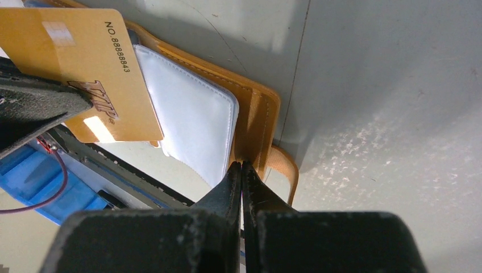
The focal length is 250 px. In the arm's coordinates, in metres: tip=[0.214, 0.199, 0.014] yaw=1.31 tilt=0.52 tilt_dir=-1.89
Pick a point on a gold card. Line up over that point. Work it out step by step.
Gold card: pixel (66, 45)
Spot straight below the gripper: (245, 160)
Gap right in the image: about -0.075 m
Gap up in the image: about 0.071 m
Image right, in the arm's axes = (cos(yaw), sin(yaw)) = (cos(1.31), sin(1.31)) = (0.258, 0.966)
Image up, in the arm's axes = (-sin(yaw), cos(yaw)) = (-0.966, 0.258)
Move = gap right * image right + gap up * image up = -0.075 * (0.258, 0.966) + 0.071 * (-0.966, 0.258) = (-0.088, -0.054) m
Goal = tip + move = (0.214, 0.199) + (-0.088, -0.054) = (0.126, 0.145) m
Distance to move = sqrt((-0.088)^2 + (-0.054)^2) = 0.103 m
Lined up to begin with (within 0.02 m)? 0.103 >= 0.02, so no
